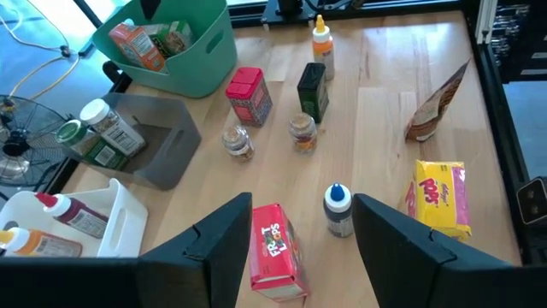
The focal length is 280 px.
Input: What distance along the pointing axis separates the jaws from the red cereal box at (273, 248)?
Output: About 10.8 cm.
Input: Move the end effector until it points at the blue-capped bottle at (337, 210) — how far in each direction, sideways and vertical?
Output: Right 5.3 cm, down 9.6 cm.
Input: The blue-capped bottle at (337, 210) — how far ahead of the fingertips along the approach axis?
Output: About 15.8 cm.
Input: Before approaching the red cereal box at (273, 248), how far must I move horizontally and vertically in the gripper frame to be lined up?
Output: Left 1.2 cm, down 10.6 cm.
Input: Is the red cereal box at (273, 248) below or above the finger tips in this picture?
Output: Below.
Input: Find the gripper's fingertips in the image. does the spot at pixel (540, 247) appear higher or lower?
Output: Lower.
